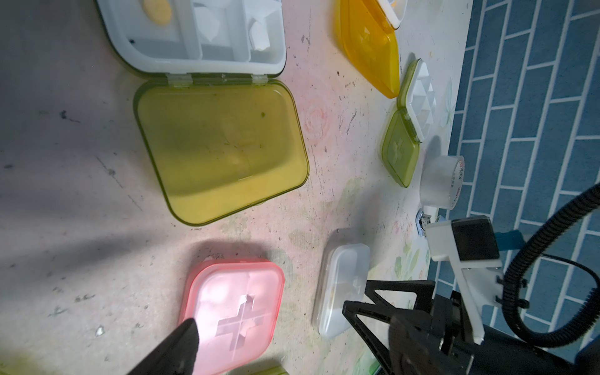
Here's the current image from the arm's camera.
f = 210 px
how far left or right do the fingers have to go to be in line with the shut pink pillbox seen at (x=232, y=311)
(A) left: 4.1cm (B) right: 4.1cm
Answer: (A) left: 4.1cm
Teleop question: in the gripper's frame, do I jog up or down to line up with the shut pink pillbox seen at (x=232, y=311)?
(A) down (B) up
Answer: (A) down
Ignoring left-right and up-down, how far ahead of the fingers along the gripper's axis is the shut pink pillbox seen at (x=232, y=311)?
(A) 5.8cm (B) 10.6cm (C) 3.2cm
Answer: (C) 3.2cm
